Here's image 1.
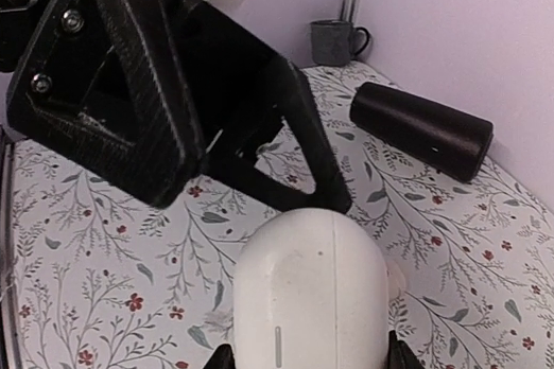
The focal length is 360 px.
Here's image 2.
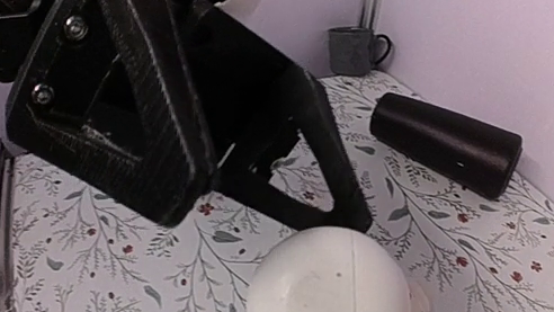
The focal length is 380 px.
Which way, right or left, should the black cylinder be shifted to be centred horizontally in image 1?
Left.
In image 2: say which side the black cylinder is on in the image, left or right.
Right.
